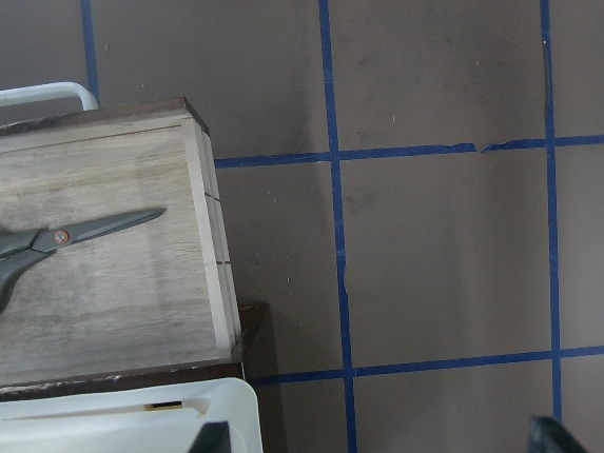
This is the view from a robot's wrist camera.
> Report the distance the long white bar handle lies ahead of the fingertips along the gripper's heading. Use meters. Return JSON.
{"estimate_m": 0.218}
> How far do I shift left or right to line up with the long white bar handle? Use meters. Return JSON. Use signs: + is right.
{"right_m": -0.226}
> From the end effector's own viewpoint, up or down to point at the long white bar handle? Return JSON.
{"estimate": "up"}
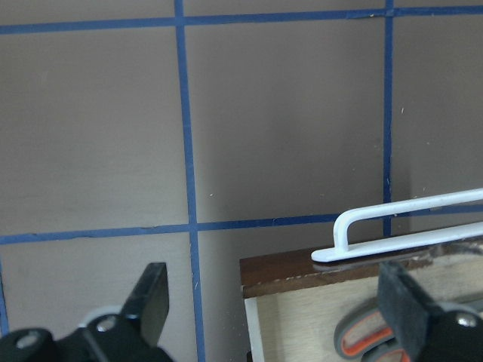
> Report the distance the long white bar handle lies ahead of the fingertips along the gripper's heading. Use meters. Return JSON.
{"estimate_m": 0.111}
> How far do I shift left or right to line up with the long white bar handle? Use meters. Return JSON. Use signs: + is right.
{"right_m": 0.059}
